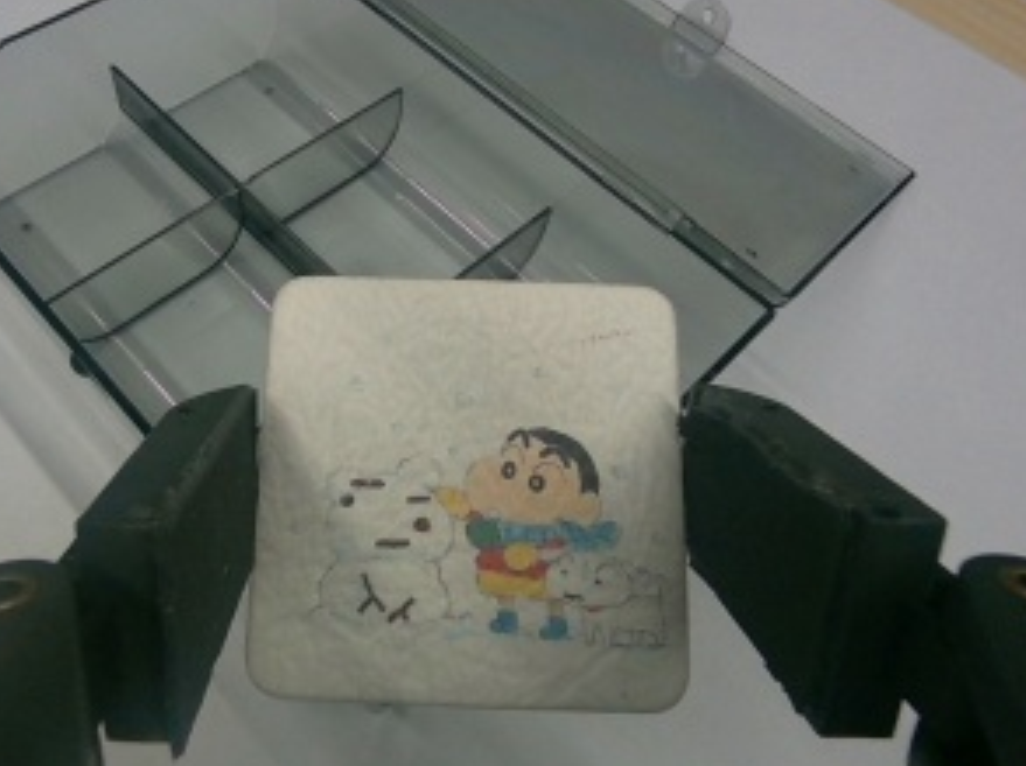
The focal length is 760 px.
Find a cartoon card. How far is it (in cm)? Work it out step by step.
Pixel: (470, 575)
Endpoints: (467, 705), (480, 285)
Span in pixels = √((480 - 467)² + (705 - 285)²) = 420 px
Actual span ≈ 5.3 cm
Depth = focal length × actual span / span in pixels = 760 × 5.3 / 420 = 9.6 cm
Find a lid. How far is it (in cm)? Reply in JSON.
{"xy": [614, 71], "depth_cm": 26.9}
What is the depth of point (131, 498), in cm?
7.1
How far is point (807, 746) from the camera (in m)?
0.172
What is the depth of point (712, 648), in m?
0.180
